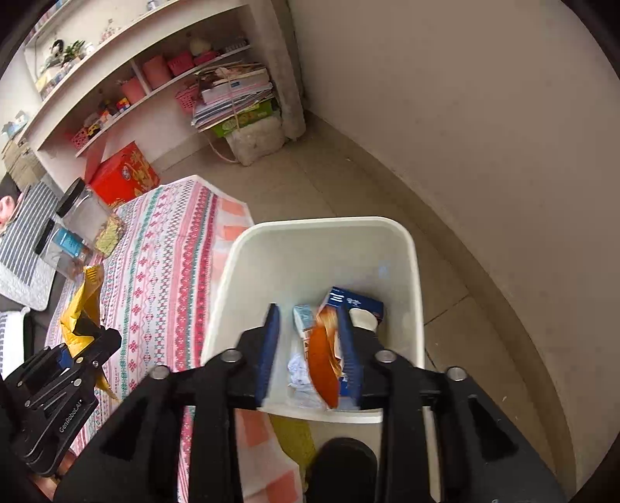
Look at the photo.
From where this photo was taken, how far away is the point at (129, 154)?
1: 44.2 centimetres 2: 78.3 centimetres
2
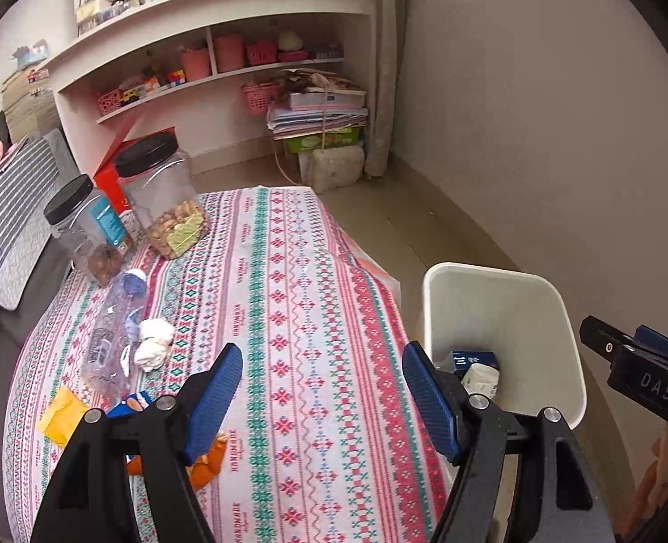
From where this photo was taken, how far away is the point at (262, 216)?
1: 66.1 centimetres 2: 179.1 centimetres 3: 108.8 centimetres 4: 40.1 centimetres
4
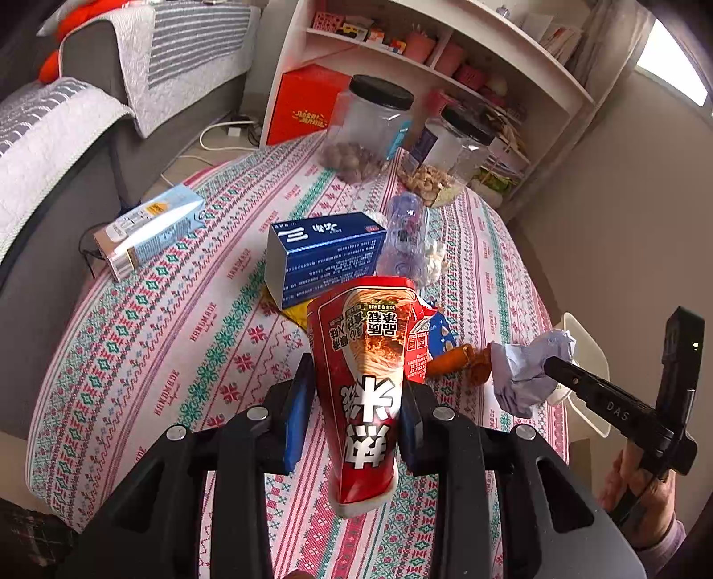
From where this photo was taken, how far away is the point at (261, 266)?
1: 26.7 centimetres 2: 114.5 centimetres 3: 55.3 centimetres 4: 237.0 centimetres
1
